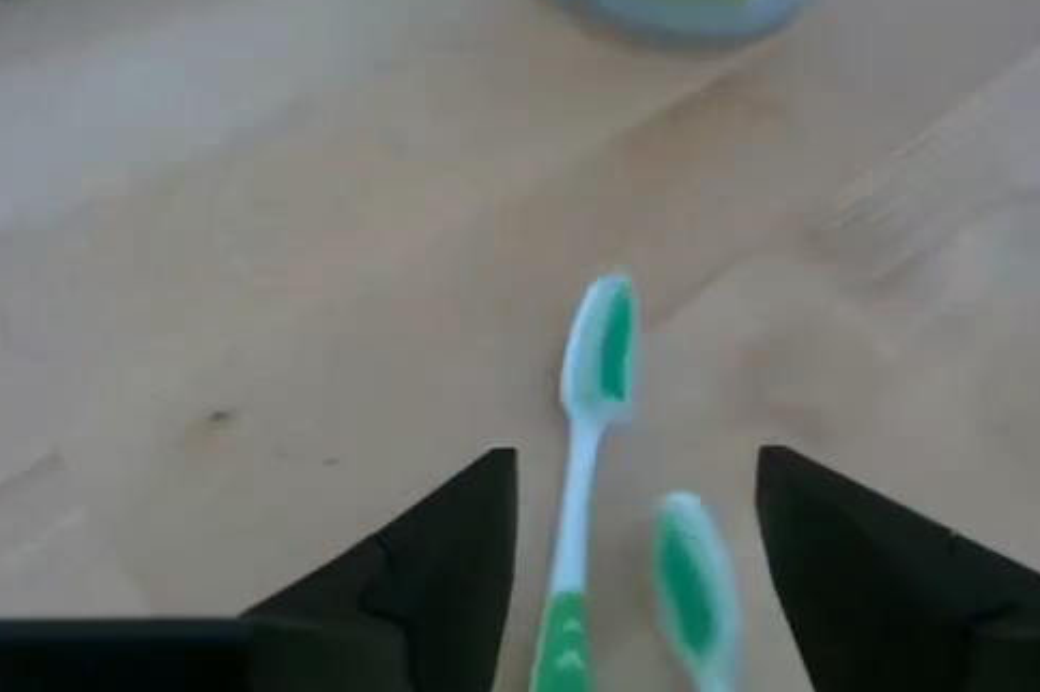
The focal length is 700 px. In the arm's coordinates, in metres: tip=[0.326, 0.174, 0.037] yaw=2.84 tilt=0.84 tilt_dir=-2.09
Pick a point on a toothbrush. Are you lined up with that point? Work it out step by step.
Toothbrush: at (695, 574)
Going straight down, the gripper lands at: (575, 522)
Error right in the picture ≈ 0.026 m
Error up in the picture ≈ -0.010 m
Picture right, in the arm's axes = (cos(yaw), sin(yaw)) = (cos(2.84), sin(2.84)) = (-0.955, 0.297)
Picture up, in the arm's axes = (-sin(yaw), cos(yaw)) = (-0.297, -0.955)
Move = error right · picture right + error up · picture up = 0.026 · (-0.955, 0.297) + (-0.010) · (-0.297, -0.955) = (-0.022, 0.017) m
New position = tip + move = (0.326, 0.174) + (-0.022, 0.017) = (0.304, 0.191) m
Distance to move = √((-0.022)² + 0.017²) = 0.028 m
Lined up (within 0.02 m)? 0.028 ≥ 0.02, so no
